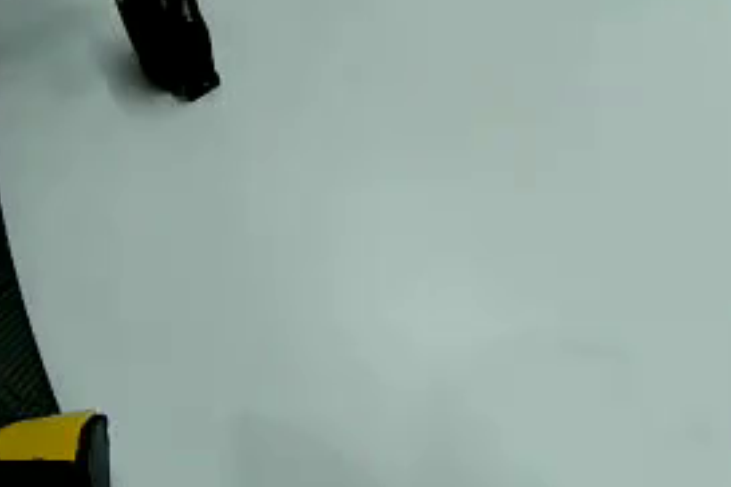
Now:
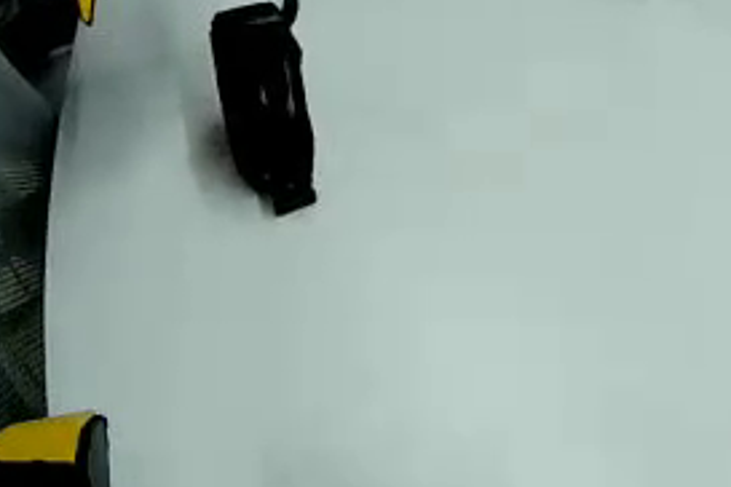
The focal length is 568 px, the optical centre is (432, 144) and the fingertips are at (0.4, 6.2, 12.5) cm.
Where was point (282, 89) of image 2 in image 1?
out of view
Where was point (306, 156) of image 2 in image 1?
[206, 51]
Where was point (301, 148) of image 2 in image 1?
[201, 47]
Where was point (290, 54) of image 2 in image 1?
out of view
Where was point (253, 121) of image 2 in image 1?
[156, 26]
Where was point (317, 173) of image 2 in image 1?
[218, 62]
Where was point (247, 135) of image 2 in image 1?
[153, 39]
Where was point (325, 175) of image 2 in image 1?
[225, 63]
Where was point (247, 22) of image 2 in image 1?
out of view
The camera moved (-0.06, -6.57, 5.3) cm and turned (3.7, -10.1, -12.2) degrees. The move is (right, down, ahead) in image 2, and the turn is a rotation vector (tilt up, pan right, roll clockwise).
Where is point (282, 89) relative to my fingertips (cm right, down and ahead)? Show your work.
In image 1: out of view, so can't triangulate
Depth by eye: about 28.5 cm
Right of the camera: about -7.7 cm
Down from the camera: about -2.8 cm
Offset = (right, down, depth) - fingertips = (-7.7, -2.8, 28.5) - (0.4, 6.2, 12.5) = (-8.1, -9.0, 16.0) cm
Would the fingertips close on that exact spot? no
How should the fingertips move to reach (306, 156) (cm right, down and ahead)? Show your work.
In image 1: (206, 51)
Lens distortion: too large to triangulate
Depth by eye: about 29.4 cm
Right of the camera = (x - centre x) * depth / focal length = (306 - 432) * 29.4 / 568 = -6.5 cm
Down from the camera = (y - centre y) * depth / focal length = (156 - 144) * 29.4 / 568 = 0.6 cm
Offset = (right, down, depth) - fingertips = (-6.5, 0.6, 29.4) - (0.4, 6.2, 12.5) = (-6.9, -5.6, 16.9) cm
Would the fingertips close on that exact spot? no
